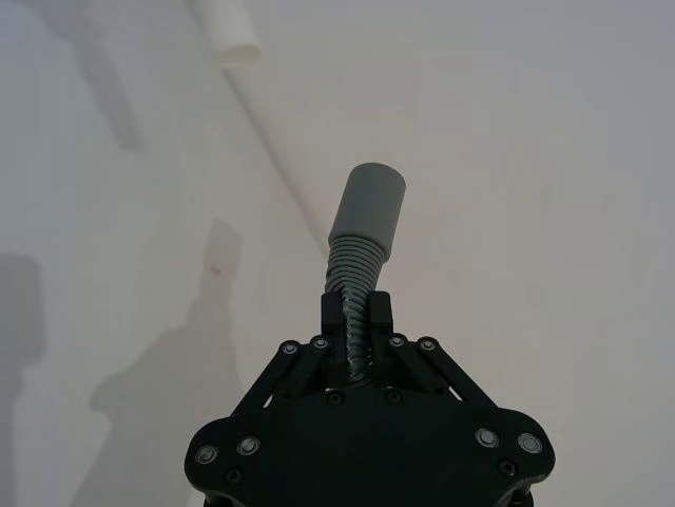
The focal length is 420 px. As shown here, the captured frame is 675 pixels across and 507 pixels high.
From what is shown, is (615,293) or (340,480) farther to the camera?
(615,293)

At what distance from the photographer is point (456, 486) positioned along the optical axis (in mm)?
91

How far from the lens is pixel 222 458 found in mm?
96

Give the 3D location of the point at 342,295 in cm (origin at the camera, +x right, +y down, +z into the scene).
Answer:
(0.1, 1.6, 16.2)

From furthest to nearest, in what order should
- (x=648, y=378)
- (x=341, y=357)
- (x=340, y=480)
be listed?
(x=648, y=378) > (x=341, y=357) > (x=340, y=480)

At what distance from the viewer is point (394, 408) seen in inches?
4.31

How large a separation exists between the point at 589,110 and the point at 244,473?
382 mm

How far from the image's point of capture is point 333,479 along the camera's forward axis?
0.09m

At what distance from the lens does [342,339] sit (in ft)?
0.49

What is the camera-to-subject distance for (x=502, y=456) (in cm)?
9.8

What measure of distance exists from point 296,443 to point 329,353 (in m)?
0.05

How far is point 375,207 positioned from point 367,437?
0.323 ft

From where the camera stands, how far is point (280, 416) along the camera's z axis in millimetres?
107

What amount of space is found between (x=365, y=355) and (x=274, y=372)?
3.5 centimetres

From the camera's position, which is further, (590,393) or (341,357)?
(590,393)

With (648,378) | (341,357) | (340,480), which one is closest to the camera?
(340,480)

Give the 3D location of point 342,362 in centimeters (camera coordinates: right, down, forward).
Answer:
(0.1, 3.8, 14.4)

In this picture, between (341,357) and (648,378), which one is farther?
(648,378)

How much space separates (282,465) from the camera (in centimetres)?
9.5

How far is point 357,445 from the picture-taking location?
100 millimetres

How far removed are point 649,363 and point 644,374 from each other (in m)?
0.01

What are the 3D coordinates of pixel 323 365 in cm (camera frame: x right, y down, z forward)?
(-0.6, 3.9, 14.2)

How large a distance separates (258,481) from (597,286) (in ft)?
1.20
